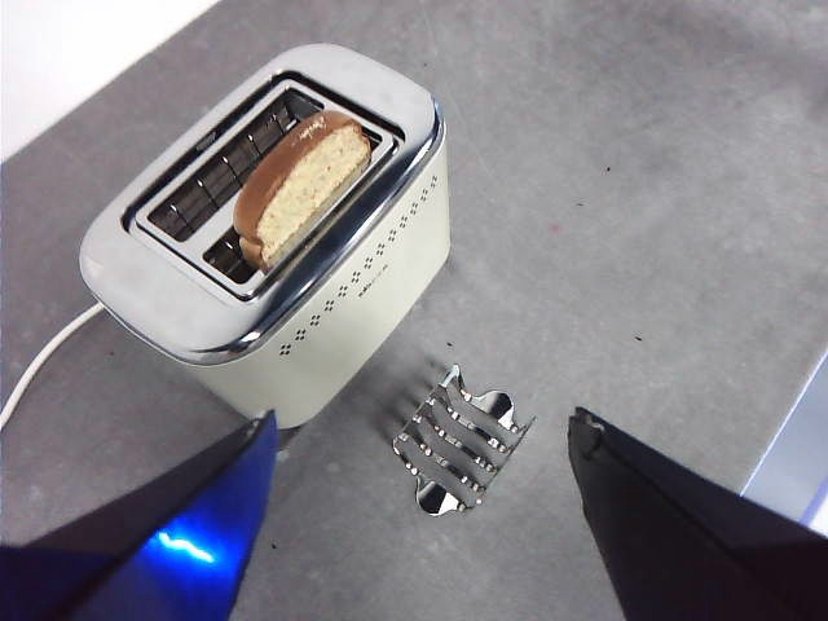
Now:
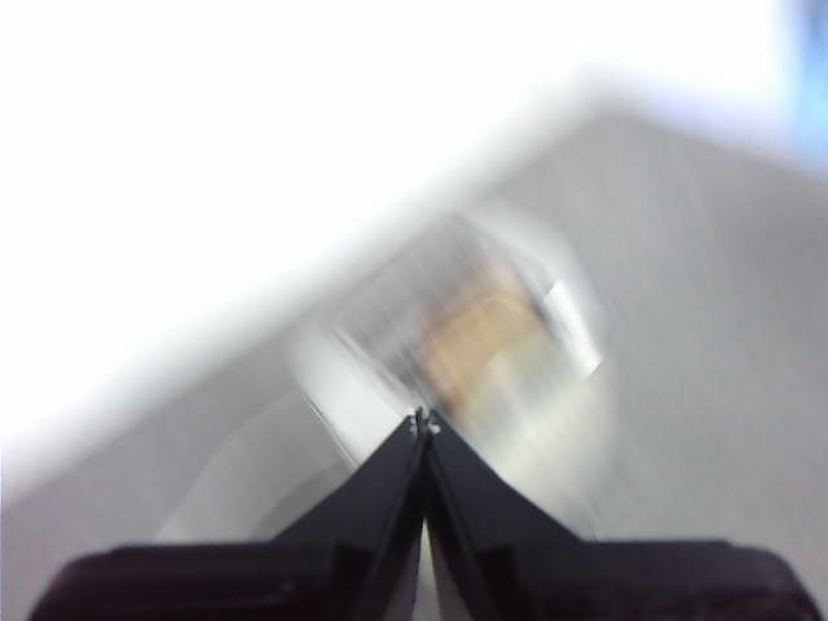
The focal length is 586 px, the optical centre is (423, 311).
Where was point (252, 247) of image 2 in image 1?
out of view
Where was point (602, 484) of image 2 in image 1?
[457, 317]
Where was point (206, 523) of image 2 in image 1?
[4, 421]
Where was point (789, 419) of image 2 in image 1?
[639, 228]
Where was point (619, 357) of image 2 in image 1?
[470, 176]
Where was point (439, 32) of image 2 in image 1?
out of view
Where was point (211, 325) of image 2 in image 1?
out of view
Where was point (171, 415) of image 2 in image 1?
out of view
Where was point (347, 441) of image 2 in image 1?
[140, 323]
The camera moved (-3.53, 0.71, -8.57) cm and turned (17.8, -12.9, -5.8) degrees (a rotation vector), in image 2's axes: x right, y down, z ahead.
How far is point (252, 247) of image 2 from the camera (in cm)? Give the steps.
Match in image 1: out of view, so can't triangulate
Estimated depth ~ 81.8 cm
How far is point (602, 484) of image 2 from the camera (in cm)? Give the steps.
Match in image 1: (457, 317)
Lens distortion: small
With the camera's turn undone = (457, 317) rotated by (-17.8, 12.9, 5.8) degrees = (589, 522)
Parallax in y = 522 - 484 = 38 px
Pixels from centre = 522 - 311 = 211 px
Depth = (focal length * move down - pixels from centre * move ahead) / parallax = (586 * 0.71 - 211 * (-8.57)) / 38 = (416.06 - (-1808.27)) / 38 = 2224.33 / 38 = 58.5 cm
